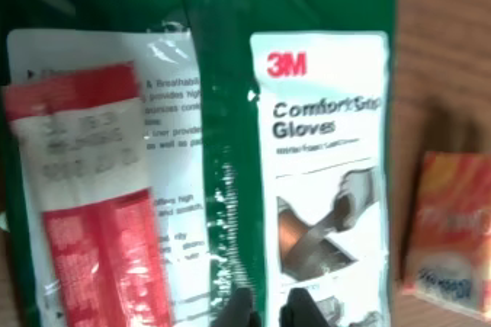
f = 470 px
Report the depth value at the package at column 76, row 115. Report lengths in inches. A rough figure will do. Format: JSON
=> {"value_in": 5}
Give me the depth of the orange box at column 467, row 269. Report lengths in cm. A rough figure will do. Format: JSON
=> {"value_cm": 21}
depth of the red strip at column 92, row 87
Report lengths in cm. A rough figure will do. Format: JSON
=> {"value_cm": 12}
